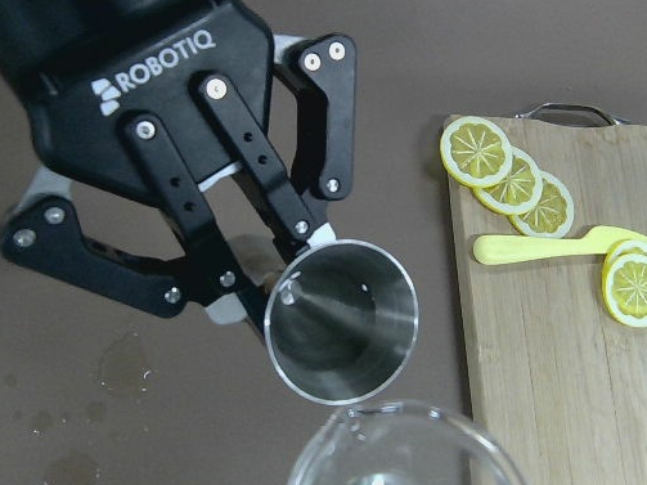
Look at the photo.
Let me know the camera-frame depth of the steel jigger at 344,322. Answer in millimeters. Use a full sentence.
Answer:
The depth of the steel jigger at 344,322 is 194 mm.
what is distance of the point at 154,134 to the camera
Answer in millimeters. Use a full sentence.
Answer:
Relative to the camera, the point at 154,134 sits at a depth of 182 mm.
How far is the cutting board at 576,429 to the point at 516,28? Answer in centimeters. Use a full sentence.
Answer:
Going straight from the cutting board at 576,429 to the point at 516,28 covers 34 cm.
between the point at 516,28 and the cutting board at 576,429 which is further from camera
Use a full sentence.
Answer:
Comparing the cutting board at 576,429 and the point at 516,28, the more distant object is the point at 516,28.
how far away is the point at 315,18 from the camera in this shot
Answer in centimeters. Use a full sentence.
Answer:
The range from the camera to the point at 315,18 is 47 cm.
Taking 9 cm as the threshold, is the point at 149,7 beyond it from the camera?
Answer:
Yes
